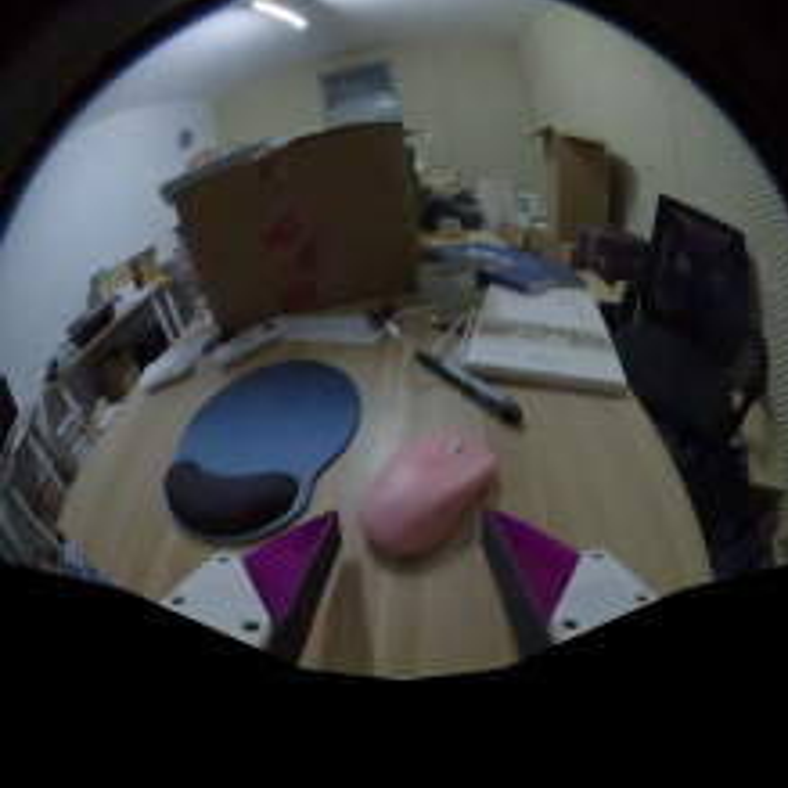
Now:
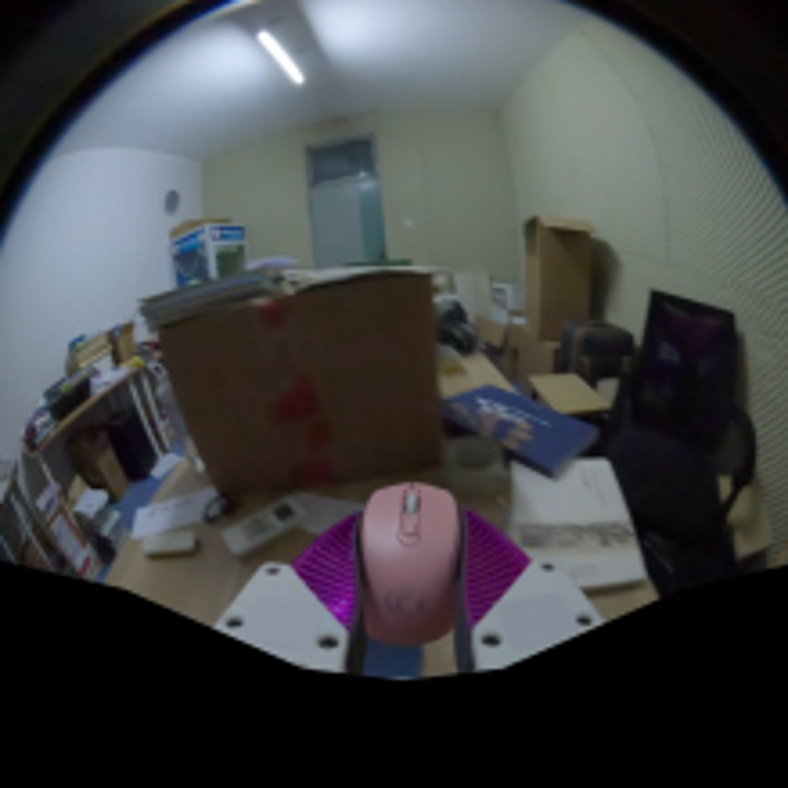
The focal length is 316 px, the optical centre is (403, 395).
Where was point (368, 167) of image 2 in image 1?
[386, 87]
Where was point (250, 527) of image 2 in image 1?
[238, 341]
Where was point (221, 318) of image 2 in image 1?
[227, 172]
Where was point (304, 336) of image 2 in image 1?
[292, 174]
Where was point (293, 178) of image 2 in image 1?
[309, 101]
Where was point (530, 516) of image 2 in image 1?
[496, 314]
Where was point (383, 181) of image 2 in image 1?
[401, 99]
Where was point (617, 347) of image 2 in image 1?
[633, 252]
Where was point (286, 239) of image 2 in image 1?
hidden
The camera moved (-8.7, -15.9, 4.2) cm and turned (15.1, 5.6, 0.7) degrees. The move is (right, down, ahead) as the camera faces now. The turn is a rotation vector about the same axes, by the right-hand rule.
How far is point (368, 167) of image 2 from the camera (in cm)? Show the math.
Same point in image 1: (386, 87)
Lens distortion: too large to triangulate
Estimated depth ≈ 293.1 cm
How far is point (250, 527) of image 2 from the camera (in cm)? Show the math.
Same point in image 1: (238, 341)
Lens distortion: too large to triangulate
Estimated depth ≈ 39.5 cm
